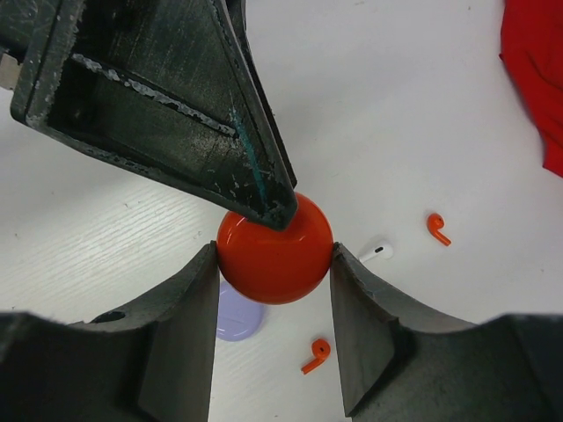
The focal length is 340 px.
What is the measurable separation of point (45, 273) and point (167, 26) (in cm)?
26.5

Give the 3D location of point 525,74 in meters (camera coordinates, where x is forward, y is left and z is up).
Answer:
(0.337, -0.243, 0.137)

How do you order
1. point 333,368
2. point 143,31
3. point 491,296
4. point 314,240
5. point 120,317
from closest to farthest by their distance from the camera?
point 120,317
point 143,31
point 314,240
point 333,368
point 491,296

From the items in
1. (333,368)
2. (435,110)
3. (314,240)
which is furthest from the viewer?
(435,110)

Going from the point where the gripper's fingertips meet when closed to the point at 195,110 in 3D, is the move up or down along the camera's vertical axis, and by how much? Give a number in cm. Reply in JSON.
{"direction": "up", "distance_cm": 4.8}

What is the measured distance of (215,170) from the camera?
0.112m

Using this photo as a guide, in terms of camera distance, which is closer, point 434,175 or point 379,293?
point 379,293

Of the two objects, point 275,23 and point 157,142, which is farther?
point 275,23

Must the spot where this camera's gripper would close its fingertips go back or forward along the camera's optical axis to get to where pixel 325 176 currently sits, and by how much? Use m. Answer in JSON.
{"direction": "forward", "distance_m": 0.168}

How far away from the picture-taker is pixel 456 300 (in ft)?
1.025

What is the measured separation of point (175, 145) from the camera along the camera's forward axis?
109 mm

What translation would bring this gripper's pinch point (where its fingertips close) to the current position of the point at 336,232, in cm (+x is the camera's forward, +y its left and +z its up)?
(16.1, -5.1, -0.2)

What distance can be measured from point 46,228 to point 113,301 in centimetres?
8.5

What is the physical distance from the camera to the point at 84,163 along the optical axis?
0.297m

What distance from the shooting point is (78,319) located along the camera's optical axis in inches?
10.94

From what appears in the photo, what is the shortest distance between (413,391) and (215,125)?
8.7cm

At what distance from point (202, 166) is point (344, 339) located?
72 mm

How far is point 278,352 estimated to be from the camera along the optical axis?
289 mm

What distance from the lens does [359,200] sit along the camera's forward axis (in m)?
0.317

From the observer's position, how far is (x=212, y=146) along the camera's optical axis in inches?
4.31

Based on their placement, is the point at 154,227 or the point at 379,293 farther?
the point at 154,227

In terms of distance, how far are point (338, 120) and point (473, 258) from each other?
18.2cm

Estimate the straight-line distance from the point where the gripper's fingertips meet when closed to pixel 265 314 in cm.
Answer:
16.1

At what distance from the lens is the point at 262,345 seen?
0.289 metres

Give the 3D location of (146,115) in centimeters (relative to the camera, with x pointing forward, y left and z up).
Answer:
(10.6, 4.2, 3.0)

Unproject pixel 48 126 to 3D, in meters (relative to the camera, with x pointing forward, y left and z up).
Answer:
(0.094, 0.065, 0.024)

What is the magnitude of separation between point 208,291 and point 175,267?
0.643 feet
